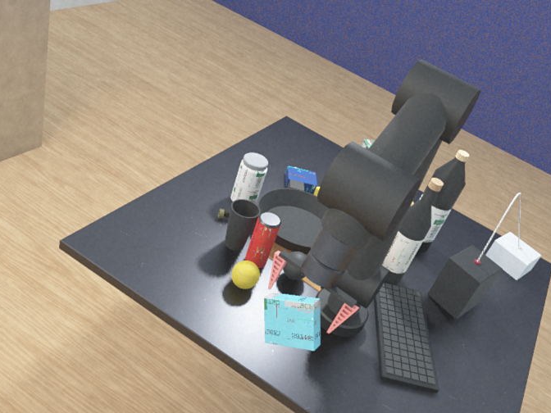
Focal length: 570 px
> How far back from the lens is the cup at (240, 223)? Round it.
About 4 ft.
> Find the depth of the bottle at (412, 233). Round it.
Roughly 4 ft.
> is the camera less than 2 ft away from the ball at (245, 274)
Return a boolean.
False
